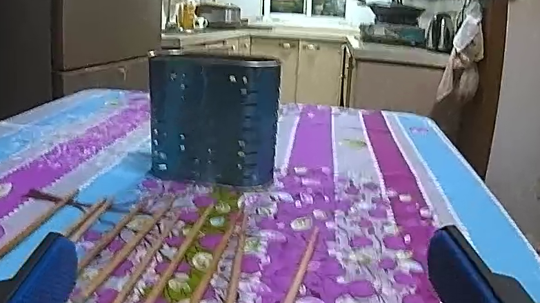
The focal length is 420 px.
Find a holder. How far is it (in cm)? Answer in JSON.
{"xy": [214, 119], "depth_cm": 44.7}
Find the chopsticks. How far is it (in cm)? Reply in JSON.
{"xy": [161, 294], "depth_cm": 27.8}
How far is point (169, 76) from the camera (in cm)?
44.6
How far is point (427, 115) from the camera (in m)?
1.795
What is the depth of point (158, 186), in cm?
45.7
